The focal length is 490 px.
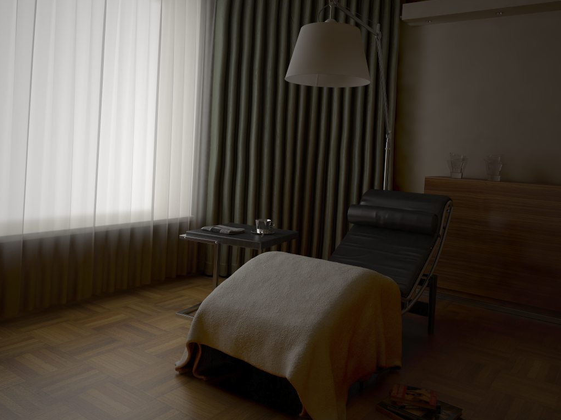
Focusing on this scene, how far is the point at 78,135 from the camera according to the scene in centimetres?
297

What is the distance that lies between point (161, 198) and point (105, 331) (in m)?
1.13

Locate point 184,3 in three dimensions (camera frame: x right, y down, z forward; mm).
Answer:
(-714, -1527, 3489)

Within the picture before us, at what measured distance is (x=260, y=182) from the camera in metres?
3.91

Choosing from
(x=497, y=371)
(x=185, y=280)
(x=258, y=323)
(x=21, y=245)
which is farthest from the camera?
(x=185, y=280)

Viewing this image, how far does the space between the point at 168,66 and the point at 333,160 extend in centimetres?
150

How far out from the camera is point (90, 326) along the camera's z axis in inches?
109

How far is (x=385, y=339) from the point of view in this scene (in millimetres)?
2363

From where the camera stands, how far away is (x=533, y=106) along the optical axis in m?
3.60

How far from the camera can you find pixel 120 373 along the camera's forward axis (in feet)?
7.37

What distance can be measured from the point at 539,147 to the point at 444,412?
2416mm

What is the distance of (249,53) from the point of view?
3.73 metres

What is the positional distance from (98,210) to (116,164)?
1.04 feet

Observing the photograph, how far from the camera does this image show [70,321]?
2.84 m

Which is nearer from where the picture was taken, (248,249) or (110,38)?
(110,38)

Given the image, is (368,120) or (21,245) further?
(368,120)

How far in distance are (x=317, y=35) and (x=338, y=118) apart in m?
1.66

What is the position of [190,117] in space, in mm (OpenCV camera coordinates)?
(-684, -703, 3668)

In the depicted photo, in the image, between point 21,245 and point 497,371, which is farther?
point 21,245

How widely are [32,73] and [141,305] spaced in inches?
60.9

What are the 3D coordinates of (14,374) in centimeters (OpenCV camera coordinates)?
(-115, 71, 218)

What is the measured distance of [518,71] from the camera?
363cm

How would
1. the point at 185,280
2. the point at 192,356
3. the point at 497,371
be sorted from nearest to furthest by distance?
the point at 192,356, the point at 497,371, the point at 185,280
